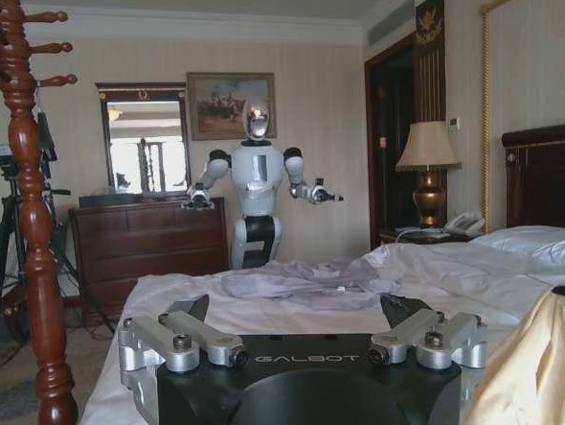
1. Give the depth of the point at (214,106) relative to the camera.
It's about 11.4 ft away.
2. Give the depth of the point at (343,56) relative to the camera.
It's about 12.5 ft away.
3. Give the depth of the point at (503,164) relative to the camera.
It's about 7.6 ft away.
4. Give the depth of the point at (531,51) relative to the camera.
It's about 6.9 ft away.
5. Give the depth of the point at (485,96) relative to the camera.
It's about 7.9 ft away.
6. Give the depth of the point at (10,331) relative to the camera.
It's about 8.2 ft away.
